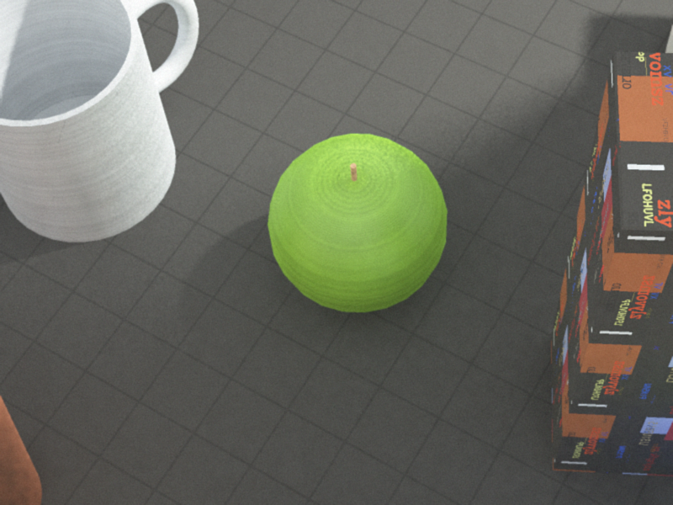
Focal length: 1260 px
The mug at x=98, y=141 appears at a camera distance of 55.7 centimetres.
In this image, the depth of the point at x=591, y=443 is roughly 51.8 centimetres.
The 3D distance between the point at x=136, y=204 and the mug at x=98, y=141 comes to 6.1 centimetres.
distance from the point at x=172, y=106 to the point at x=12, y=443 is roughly 22.5 centimetres
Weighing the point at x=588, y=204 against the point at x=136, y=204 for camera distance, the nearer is the point at x=588, y=204.
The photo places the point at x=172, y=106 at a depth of 65.7 centimetres.
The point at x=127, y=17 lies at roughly 57.0 centimetres from the camera.
